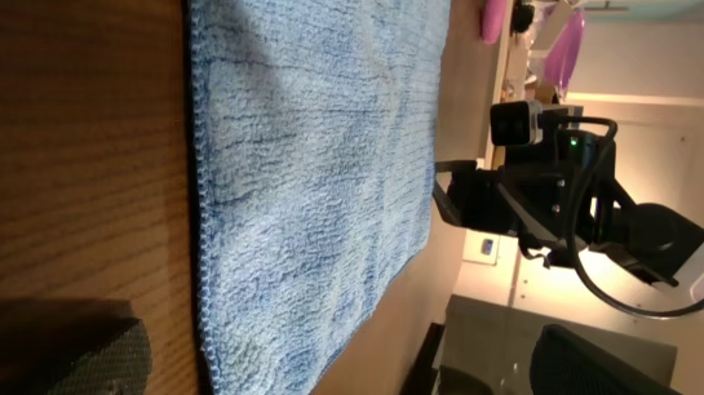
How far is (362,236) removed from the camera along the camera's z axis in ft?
0.75

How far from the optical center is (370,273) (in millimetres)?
250

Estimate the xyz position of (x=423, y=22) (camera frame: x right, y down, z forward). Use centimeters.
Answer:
(4.7, -11.7, 28.0)

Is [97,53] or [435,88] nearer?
[97,53]

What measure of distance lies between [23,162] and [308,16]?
3.93 inches

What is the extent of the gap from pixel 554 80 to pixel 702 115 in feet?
6.17

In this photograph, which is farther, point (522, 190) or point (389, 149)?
point (522, 190)

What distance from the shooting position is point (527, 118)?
0.39m

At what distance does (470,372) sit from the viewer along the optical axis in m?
3.30

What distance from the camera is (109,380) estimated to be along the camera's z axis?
0.08m

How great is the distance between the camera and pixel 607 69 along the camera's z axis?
282.8 cm

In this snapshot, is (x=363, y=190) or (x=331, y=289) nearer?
(x=331, y=289)

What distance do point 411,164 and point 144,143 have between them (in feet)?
0.78

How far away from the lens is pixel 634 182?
306.4cm

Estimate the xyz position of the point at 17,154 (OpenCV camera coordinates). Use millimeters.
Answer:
(-54, -7, 65)

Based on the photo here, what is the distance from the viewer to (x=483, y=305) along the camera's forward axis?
3377 millimetres

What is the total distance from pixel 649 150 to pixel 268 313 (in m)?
3.56

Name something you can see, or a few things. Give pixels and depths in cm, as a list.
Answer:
- cloth (306,155): 15.6 cm
